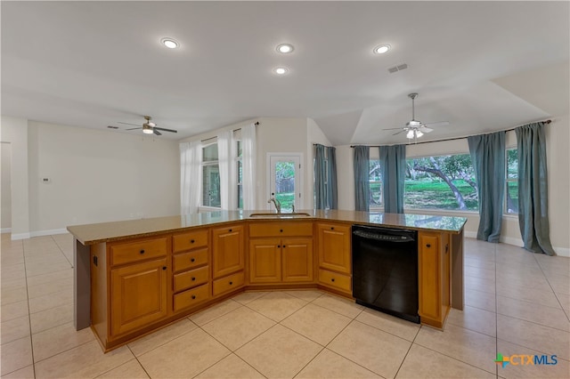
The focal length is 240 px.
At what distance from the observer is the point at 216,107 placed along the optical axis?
4.59 meters

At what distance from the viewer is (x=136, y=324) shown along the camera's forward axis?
75.1 inches

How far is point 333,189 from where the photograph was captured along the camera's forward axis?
6.19 metres

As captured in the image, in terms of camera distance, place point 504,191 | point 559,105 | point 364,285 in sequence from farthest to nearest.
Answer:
1. point 504,191
2. point 559,105
3. point 364,285

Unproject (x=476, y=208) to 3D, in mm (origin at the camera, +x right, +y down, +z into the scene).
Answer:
(4487, 450, 5602)

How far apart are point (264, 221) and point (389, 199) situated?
15.3 feet

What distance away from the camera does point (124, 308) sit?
1847 mm

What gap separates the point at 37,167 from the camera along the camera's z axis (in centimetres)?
557

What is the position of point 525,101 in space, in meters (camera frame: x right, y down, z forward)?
(4.01, -1.46, 3.97)

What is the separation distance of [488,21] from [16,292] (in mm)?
5723

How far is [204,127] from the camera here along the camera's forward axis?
6.11 meters

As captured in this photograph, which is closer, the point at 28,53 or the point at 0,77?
the point at 28,53

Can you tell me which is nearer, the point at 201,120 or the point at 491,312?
the point at 491,312

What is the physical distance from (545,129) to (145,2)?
20.5ft

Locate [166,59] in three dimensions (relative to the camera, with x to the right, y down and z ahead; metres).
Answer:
(-1.41, -1.55, 2.83)

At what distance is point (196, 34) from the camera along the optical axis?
2.38 meters

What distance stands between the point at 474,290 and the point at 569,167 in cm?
322

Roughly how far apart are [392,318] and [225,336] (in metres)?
1.52

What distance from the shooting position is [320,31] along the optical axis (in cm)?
235

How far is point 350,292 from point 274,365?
1182mm

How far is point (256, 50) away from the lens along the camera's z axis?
2.68 metres

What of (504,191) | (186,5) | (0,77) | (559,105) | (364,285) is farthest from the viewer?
(504,191)

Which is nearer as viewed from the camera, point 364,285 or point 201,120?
point 364,285
